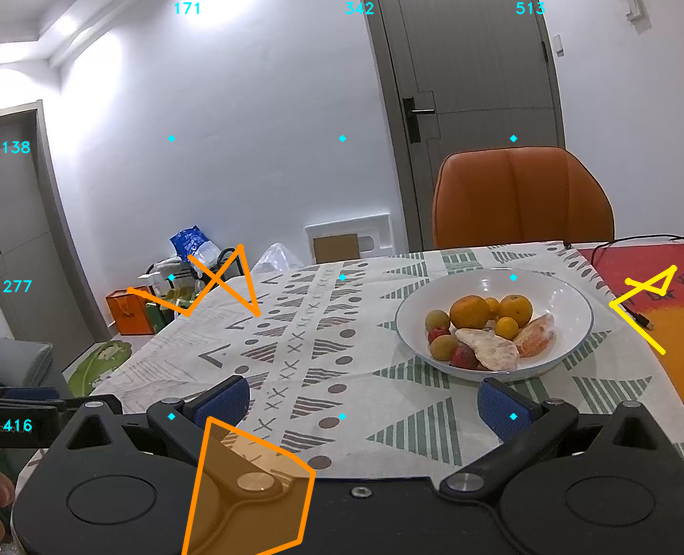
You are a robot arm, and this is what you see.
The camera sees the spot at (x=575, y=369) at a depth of 273 millimetres.
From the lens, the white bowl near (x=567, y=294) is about 337 millimetres away.
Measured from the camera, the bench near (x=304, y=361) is 395 millimetres away.
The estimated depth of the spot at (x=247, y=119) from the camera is 1766 millimetres.
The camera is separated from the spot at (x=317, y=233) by 1902 millimetres.
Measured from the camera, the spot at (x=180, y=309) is 1859 millimetres away.
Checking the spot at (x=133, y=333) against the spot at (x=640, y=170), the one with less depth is the spot at (x=640, y=170).
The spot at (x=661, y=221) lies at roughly 781 millimetres from the camera.
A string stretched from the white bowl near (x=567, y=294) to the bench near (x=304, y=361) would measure 306 millimetres.
